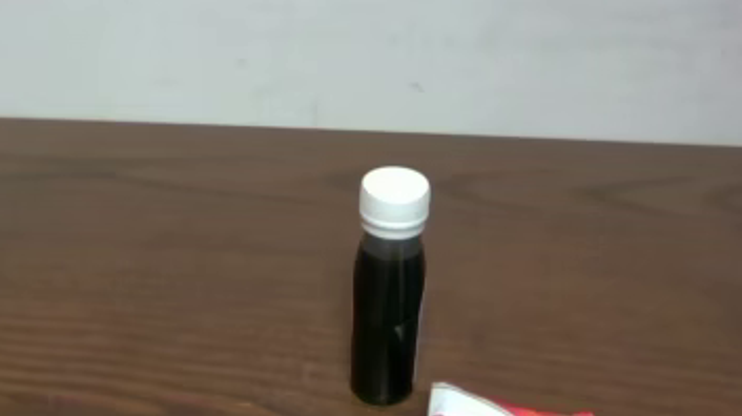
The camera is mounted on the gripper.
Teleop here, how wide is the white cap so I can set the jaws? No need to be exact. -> 3 cm
